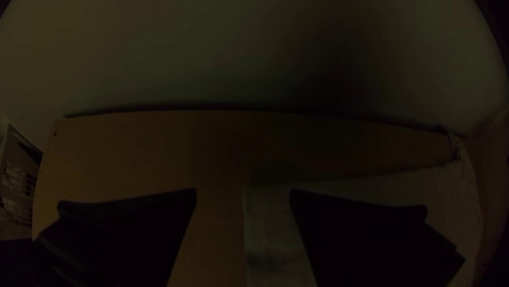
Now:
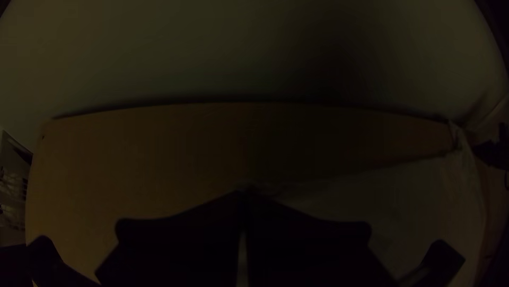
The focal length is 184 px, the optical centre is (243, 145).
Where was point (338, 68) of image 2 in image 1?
[347, 84]
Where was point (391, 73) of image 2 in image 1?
[395, 88]
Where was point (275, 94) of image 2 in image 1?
[290, 106]
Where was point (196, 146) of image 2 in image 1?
[218, 151]
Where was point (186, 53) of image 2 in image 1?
[212, 64]
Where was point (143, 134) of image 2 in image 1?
[166, 137]
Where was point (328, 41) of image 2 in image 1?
[341, 60]
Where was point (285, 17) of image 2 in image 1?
[305, 37]
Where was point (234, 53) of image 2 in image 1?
[257, 67]
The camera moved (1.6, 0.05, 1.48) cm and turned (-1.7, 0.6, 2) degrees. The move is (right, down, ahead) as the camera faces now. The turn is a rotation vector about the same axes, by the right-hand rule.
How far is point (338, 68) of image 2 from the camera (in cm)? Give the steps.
Match in image 1: (347, 84)
Lens distortion: too large to triangulate
Estimated depth ≈ 15.6 cm
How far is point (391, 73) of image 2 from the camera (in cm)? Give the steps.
Match in image 1: (395, 88)
Lens distortion: too large to triangulate
Estimated depth ≈ 14.7 cm
